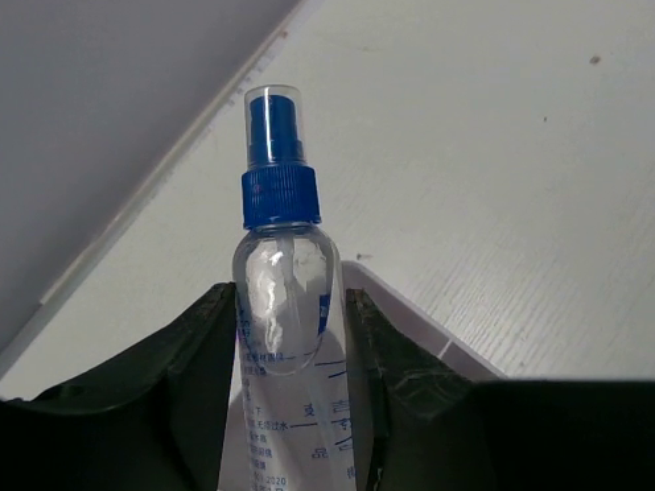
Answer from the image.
the surface at column 402, row 232 depth ... 34.0 centimetres
distance from camera to the surface at column 406, row 41 ... 39.9 centimetres
which farther the surface at column 469, row 359 vs the surface at column 535, row 364 ... the surface at column 535, row 364
